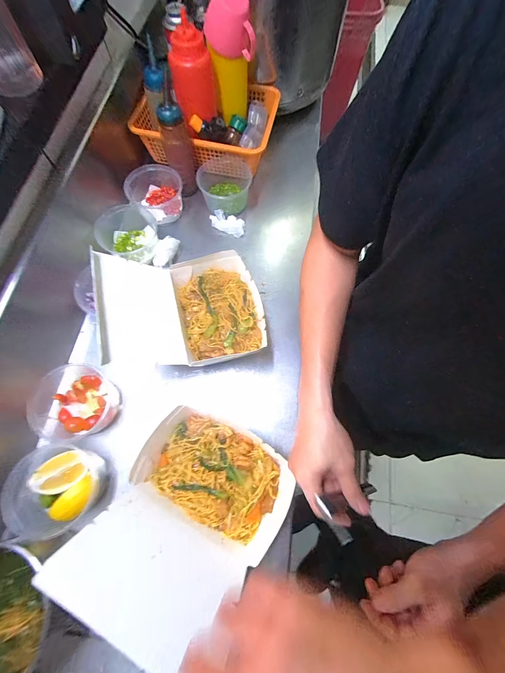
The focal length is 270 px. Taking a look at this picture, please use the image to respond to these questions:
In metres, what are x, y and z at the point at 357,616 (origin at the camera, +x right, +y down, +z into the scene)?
(0.053, 0.141, 0.135)

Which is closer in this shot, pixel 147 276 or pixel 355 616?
pixel 355 616

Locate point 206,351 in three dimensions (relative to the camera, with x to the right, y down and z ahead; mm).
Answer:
(-79, 25, 459)

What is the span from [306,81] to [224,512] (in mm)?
940

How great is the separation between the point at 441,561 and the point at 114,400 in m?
0.505

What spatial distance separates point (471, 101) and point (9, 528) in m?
0.737

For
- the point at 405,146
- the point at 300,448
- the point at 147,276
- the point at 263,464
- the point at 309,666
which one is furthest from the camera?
the point at 147,276

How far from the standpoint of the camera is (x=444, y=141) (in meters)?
0.240

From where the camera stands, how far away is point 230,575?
0.328 metres

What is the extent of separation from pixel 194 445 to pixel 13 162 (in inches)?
17.66

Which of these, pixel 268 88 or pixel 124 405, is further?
pixel 268 88

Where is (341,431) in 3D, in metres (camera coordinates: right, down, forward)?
(0.104, 0.111, 0.315)

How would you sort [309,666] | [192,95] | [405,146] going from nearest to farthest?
[309,666] < [405,146] < [192,95]

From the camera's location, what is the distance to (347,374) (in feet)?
1.464

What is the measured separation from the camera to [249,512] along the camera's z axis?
383 millimetres

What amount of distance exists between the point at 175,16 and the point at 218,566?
0.987 m

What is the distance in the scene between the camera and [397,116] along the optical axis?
0.779 ft

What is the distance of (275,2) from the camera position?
498 mm

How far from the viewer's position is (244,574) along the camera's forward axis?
332 mm

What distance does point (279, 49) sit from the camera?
22.91 inches

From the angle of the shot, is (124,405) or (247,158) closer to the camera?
(124,405)

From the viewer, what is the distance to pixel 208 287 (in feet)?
1.604

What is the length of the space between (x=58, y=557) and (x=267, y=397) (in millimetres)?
337
